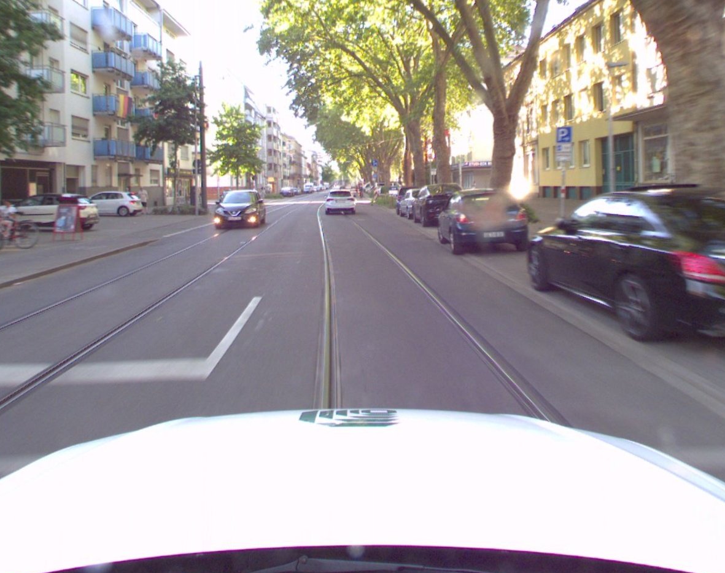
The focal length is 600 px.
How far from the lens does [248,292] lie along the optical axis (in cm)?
891

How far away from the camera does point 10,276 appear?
10815 millimetres

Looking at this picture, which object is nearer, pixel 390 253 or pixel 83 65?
pixel 390 253

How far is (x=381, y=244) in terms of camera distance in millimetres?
16023

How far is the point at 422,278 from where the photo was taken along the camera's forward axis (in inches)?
396

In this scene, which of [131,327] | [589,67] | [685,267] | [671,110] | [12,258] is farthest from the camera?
[589,67]

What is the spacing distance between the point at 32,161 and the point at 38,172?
1587mm

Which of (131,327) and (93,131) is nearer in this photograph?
(131,327)

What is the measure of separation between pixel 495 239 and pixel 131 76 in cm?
3415

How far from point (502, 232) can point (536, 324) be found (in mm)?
6489

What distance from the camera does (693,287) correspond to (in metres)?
5.16

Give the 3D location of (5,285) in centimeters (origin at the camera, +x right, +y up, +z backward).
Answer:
(-605, 4, -998)

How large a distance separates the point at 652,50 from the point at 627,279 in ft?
15.9

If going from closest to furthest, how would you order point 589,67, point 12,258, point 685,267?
point 685,267
point 12,258
point 589,67

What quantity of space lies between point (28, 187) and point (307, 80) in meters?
22.1

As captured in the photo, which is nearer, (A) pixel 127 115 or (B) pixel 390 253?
(B) pixel 390 253

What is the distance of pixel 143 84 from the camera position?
41.6 m

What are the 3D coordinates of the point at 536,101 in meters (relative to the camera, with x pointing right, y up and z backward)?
(14.49, 15.29, -48.41)

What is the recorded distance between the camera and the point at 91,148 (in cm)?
3585

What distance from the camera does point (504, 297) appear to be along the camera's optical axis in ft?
27.5

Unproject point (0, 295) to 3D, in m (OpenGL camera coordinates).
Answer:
(-5.67, -0.11, -9.24)

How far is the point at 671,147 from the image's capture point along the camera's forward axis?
8.93 metres

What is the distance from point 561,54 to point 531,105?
8262 mm
